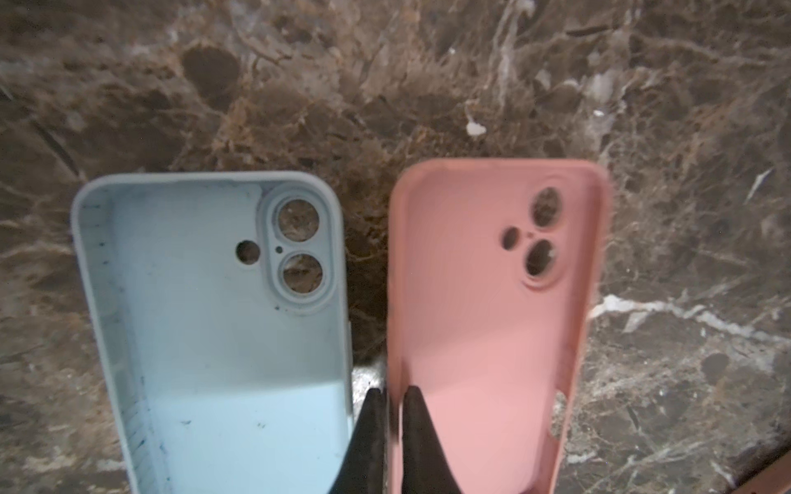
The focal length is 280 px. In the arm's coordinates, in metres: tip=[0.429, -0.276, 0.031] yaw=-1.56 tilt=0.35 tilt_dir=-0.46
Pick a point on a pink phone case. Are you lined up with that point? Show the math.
Pink phone case: pixel (487, 325)
Spot straight below the gripper: (382, 376)
Offset right in the picture ~ 0.041 m
Offset up in the picture ~ 0.020 m
Picture right, in the arm's axes = (cos(yaw), sin(yaw)) = (cos(-1.56), sin(-1.56)) = (0.011, -1.000)
Picture up, in the arm's axes = (-sin(yaw), cos(yaw)) = (1.000, 0.011)
Move = offset right * picture right + offset up * picture up = 0.041 * (0.011, -1.000) + 0.020 * (1.000, 0.011) = (0.020, -0.041) m
New position = tip + move = (0.429, -0.276) + (0.020, -0.041) = (0.449, -0.317) m
Length of the move = sqrt(0.020**2 + (-0.041)**2) = 0.046 m
Lined up (within 0.02 m)? 0.046 >= 0.02, so no
